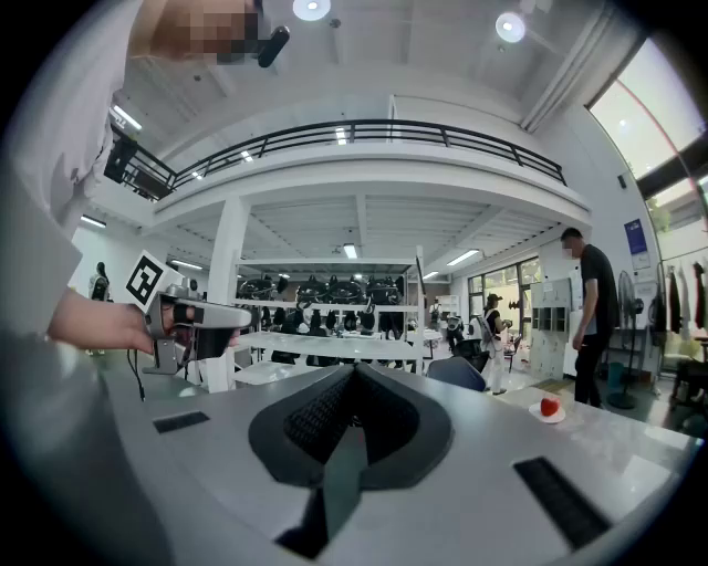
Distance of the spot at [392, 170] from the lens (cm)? Somewhere near 150.7 centimeters.
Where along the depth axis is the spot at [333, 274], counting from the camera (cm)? Looks like 220.4 centimeters.
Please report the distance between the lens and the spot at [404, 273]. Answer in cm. Depth: 206.5 centimeters.
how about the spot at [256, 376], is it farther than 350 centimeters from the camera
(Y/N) N
